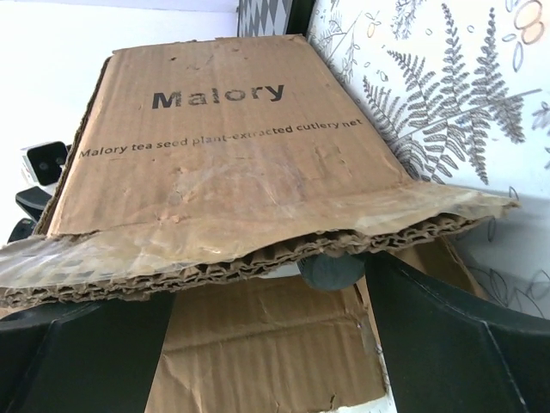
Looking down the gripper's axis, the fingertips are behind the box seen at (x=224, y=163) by 4.2cm.
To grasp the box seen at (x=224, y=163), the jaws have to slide left.
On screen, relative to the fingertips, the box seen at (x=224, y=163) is higher.
